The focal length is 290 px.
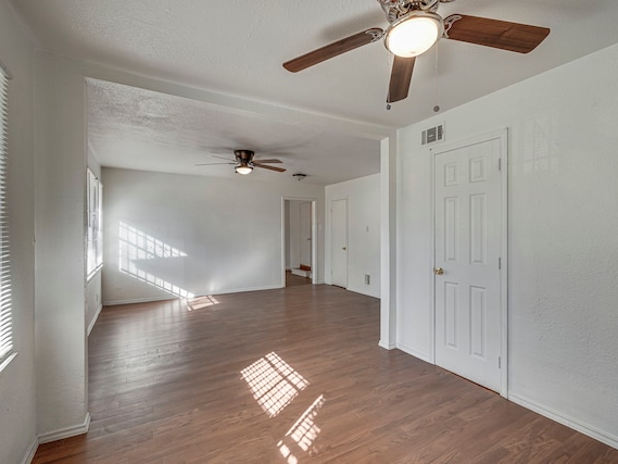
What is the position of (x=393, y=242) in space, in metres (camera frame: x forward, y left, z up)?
(3.26, -0.95, -0.12)

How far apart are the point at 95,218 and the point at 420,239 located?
14.6 feet

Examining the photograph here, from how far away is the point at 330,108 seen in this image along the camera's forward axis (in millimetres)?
2703

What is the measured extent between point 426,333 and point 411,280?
54cm

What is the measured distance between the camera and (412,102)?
257 centimetres

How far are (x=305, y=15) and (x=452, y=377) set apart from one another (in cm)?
299

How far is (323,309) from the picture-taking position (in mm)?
4886

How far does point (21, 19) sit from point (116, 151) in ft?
8.88

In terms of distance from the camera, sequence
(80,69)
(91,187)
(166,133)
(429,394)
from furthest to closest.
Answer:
(91,187)
(166,133)
(429,394)
(80,69)

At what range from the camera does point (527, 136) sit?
2.18m

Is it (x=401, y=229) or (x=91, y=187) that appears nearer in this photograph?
(x=401, y=229)

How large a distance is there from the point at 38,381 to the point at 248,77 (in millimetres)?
2413

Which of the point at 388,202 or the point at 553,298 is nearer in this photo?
the point at 553,298

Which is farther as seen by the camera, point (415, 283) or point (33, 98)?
point (415, 283)

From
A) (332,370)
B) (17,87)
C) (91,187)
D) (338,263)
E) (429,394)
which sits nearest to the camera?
(17,87)

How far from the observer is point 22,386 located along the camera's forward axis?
5.41ft

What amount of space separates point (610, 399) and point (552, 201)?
4.24 feet

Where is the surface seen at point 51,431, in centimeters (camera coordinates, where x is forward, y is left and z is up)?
(187, 161, -125)

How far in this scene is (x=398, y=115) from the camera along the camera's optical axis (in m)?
2.87

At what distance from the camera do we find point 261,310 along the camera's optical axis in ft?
15.9

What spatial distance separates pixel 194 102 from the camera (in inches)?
93.4

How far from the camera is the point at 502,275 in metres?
2.31

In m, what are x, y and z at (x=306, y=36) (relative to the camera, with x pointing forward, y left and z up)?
(1.71, 0.01, 1.14)
